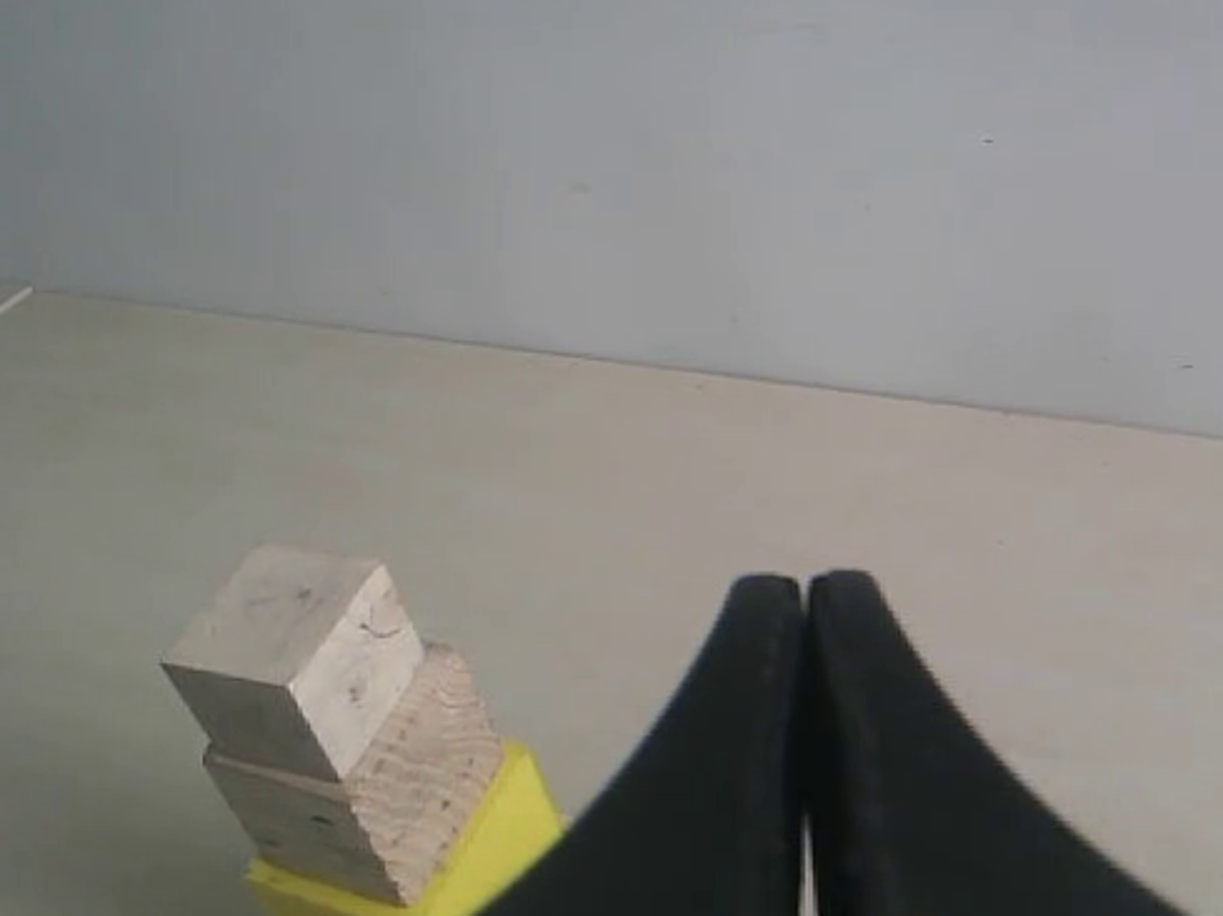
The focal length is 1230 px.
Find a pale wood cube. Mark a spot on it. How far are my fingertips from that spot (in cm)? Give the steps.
Where the fingertips would meet: pixel (805, 670), depth: about 12.0 cm
Pale wood cube: pixel (301, 656), depth: about 29.7 cm
Forward = object depth - fingertip depth = 29.7 - 12.0 = 17.7 cm
Right of the fingertips: about -11.8 cm
Down from the fingertips: about 4.6 cm
Distance = sqrt(forward^2 + right^2 + down^2) = sqrt(17.7^2 + (-11.8)^2 + 4.6^2) = 21.8 cm
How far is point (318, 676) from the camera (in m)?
0.300
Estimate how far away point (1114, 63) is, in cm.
54.9
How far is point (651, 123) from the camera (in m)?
0.667
